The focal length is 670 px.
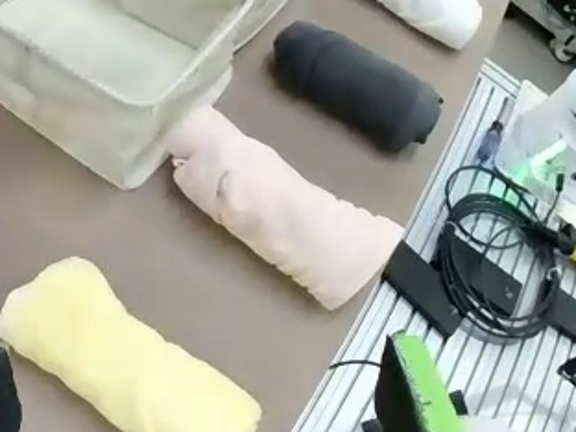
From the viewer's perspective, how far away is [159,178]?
68.5 cm

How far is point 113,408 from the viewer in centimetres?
52.2

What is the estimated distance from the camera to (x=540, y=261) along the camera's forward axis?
1011 millimetres

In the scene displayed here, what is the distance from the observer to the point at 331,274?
0.64 m

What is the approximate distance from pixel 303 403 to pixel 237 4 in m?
0.41

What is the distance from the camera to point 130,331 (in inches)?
21.19

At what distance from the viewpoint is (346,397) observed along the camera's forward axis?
812mm

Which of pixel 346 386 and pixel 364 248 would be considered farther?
pixel 346 386

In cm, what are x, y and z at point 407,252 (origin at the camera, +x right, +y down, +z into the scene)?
(16.5, 5.0, 91.6)

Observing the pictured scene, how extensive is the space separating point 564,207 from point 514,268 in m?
0.16

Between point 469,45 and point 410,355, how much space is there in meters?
0.90

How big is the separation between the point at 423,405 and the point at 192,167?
53.0 cm

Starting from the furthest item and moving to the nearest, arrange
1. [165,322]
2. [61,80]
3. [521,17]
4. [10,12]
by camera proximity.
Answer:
[521,17] → [10,12] → [165,322] → [61,80]

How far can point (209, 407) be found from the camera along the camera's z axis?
0.53 m

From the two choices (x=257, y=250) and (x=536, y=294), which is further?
(x=536, y=294)

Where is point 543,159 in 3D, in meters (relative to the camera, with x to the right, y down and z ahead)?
(0.421, -0.086, 1.043)

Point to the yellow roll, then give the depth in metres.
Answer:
(128,366), 0.523 metres

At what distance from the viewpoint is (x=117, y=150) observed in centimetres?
62.1
